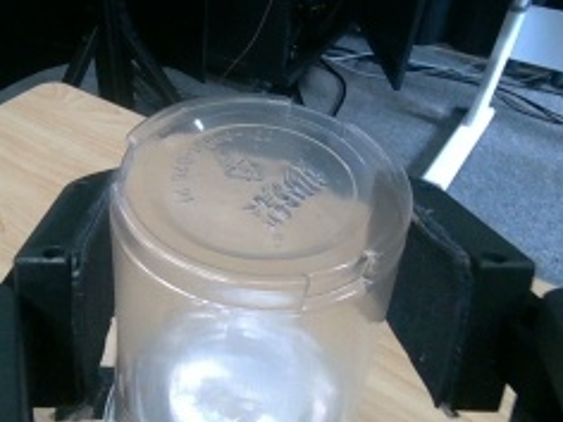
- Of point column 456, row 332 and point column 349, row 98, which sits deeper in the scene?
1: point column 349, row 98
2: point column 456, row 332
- 1
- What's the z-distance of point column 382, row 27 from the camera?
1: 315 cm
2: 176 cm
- 2
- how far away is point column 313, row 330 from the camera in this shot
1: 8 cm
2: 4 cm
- 1
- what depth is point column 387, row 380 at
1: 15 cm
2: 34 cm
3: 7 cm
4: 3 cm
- 2
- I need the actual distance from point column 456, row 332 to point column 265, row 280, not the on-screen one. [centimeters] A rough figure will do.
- 3 cm.
